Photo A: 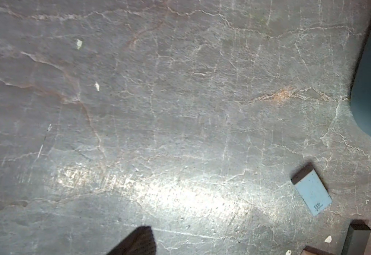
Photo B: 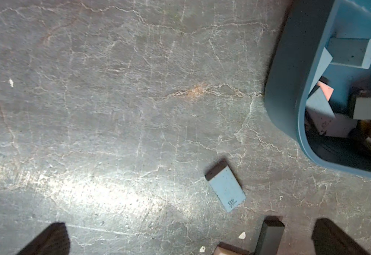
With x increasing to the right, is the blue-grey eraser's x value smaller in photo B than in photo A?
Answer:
yes
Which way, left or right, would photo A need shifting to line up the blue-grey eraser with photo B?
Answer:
left
